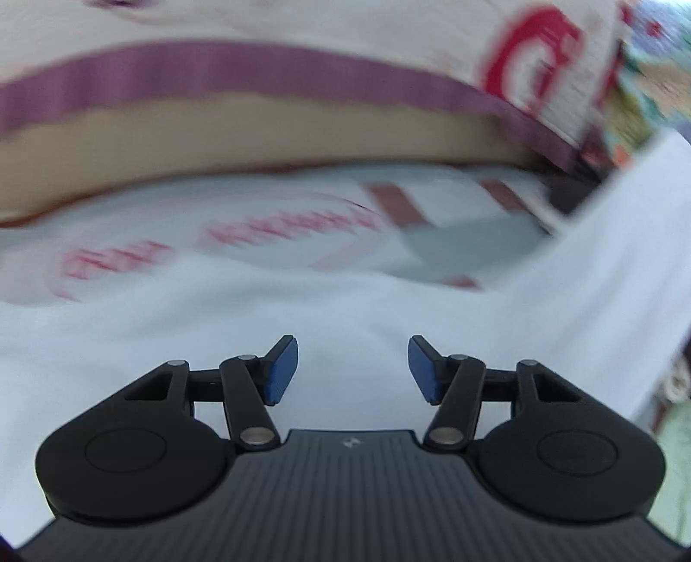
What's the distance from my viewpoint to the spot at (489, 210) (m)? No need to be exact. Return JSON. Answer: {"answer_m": 0.36}
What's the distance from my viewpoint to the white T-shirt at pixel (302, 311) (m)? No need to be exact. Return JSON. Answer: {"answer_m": 0.20}
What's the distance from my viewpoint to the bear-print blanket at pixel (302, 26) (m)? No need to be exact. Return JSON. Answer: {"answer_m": 0.19}
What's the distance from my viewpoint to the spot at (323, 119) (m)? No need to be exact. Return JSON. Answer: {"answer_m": 0.28}
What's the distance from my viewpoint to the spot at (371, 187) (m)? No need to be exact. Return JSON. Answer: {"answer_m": 0.31}
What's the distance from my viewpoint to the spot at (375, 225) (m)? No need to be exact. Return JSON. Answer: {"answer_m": 0.28}
